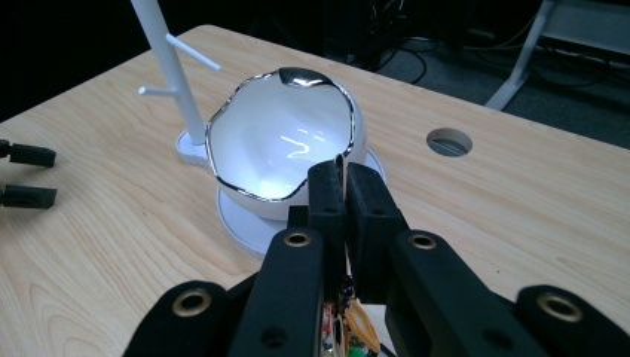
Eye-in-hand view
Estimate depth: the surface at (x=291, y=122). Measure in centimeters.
About 32.0 centimeters from the camera.

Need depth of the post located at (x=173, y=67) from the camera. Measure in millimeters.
The depth is 310 millimeters.

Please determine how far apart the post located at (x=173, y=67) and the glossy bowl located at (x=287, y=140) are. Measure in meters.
Estimated: 0.130 meters.

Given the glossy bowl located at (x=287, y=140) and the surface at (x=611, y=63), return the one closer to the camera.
The glossy bowl located at (x=287, y=140), I think.

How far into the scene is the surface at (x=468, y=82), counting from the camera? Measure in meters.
The surface at (x=468, y=82) sits about 1.528 meters away.

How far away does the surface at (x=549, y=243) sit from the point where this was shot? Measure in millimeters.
That's 274 millimeters.

